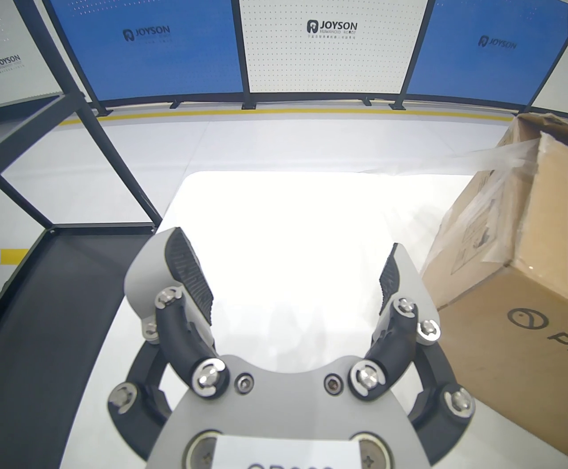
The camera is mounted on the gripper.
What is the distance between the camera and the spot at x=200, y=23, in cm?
about 152.2 centimeters

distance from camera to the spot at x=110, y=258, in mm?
about 536 millimeters

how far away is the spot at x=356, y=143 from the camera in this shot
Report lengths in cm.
about 163.6 centimeters

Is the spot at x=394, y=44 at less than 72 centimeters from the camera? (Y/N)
N

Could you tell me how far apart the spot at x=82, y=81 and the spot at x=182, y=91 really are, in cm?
about 88.6 centimeters

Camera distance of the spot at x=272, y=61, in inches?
about 69.1 inches

